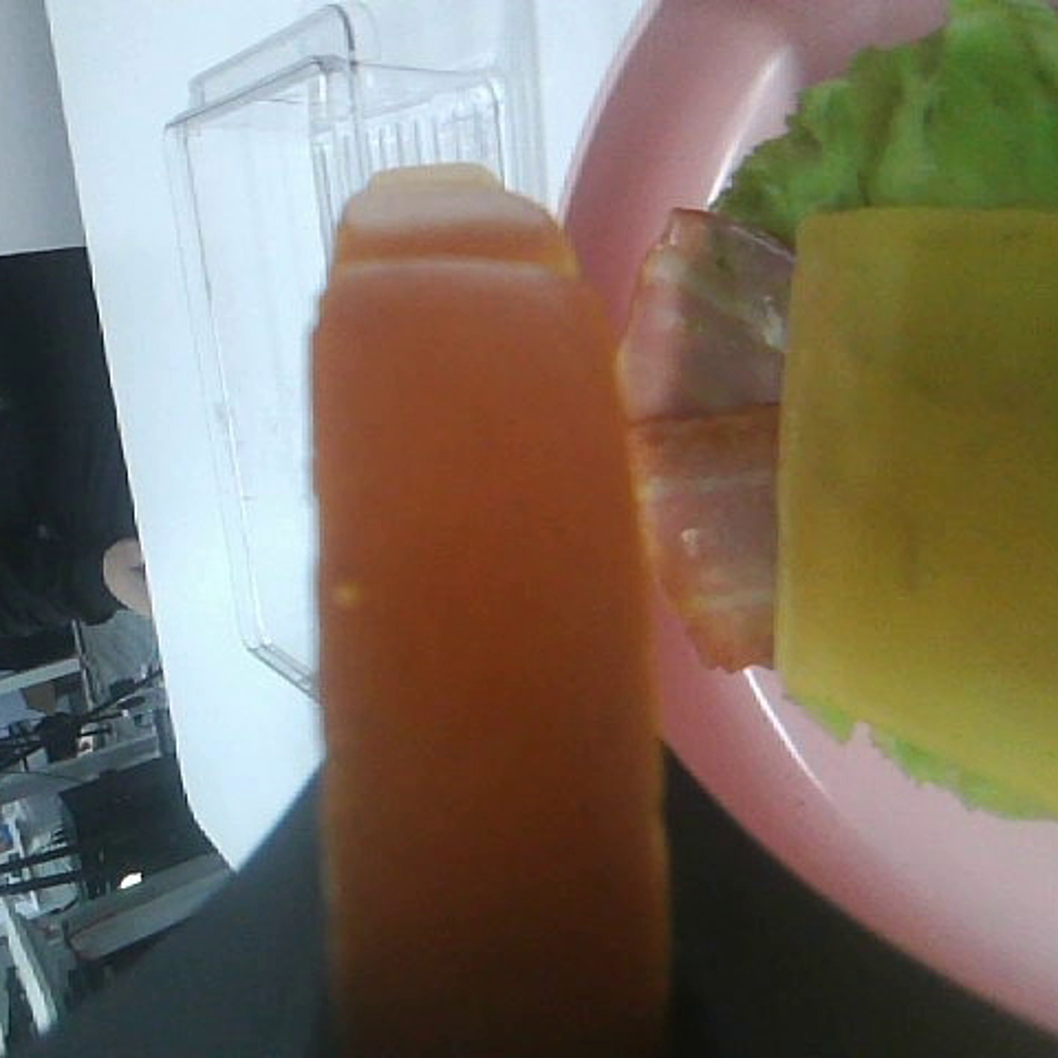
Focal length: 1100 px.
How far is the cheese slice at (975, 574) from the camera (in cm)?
15.3
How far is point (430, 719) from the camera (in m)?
0.068
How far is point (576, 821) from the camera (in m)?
0.069
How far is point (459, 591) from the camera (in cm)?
6.8
